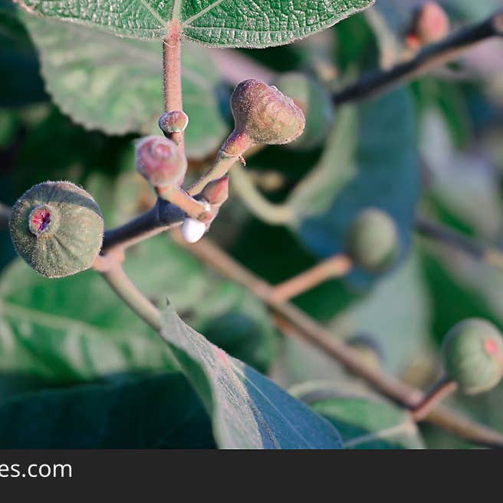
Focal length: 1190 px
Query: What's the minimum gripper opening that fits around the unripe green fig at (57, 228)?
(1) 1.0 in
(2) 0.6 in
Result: 1
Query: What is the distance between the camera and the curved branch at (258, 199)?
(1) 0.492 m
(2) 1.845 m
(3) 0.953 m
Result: 1
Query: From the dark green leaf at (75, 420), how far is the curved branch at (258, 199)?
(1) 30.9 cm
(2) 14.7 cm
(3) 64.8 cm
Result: 2
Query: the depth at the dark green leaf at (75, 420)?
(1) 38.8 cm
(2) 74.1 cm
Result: 1
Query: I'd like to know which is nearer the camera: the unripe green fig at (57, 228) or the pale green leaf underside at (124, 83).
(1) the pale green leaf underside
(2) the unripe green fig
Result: 2
